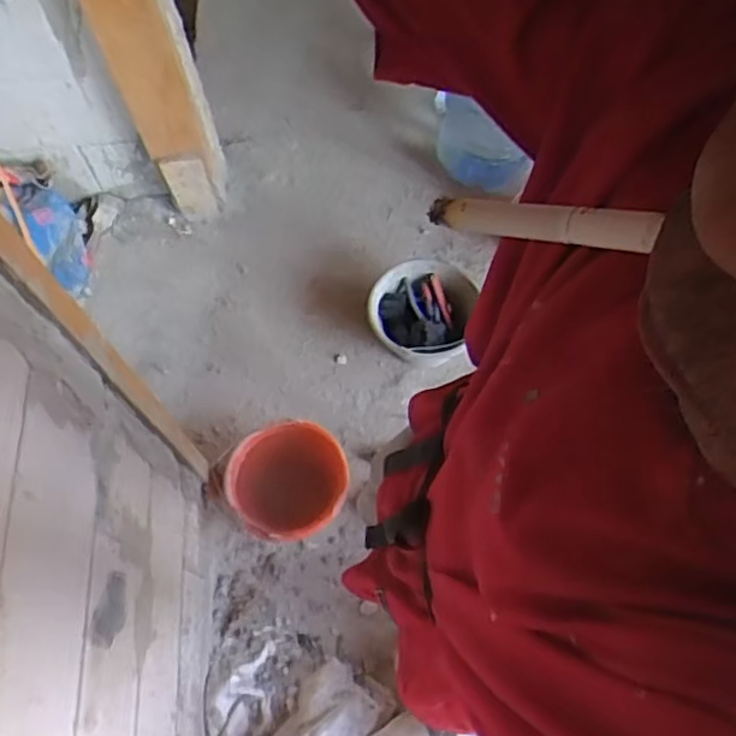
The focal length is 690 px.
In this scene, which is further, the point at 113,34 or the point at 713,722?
the point at 113,34

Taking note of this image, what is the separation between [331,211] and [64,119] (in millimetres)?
723

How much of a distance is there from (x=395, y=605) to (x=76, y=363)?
0.513 m

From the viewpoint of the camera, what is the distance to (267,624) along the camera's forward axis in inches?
57.56

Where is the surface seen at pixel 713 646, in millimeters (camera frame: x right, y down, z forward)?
(98, 79, 197)

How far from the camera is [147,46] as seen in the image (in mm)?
1483

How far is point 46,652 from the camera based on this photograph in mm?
745

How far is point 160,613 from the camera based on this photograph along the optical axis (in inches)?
45.32

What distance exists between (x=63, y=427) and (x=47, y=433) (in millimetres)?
36

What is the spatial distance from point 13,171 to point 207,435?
87.6 cm

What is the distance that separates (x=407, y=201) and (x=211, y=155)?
0.567 metres

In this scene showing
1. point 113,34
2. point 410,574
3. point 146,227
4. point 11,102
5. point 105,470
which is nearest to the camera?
point 410,574

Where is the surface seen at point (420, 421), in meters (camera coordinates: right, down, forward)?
(0.055, 0.056, 0.724)

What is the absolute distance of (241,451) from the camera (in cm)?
141.5

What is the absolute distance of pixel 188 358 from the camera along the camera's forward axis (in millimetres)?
1751

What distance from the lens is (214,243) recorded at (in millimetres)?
1956

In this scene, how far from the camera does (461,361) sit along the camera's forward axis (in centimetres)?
171.0

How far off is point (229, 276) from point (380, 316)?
1.669 feet

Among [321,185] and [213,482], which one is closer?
[213,482]

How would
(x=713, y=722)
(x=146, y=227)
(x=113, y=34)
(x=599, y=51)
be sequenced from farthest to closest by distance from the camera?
(x=146, y=227)
(x=113, y=34)
(x=599, y=51)
(x=713, y=722)

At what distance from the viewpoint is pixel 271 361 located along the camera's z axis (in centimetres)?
175.3

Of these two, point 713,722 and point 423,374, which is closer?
point 713,722

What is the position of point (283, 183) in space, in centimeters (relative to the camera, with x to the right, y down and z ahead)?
(-24.3, -52.8, 197.8)
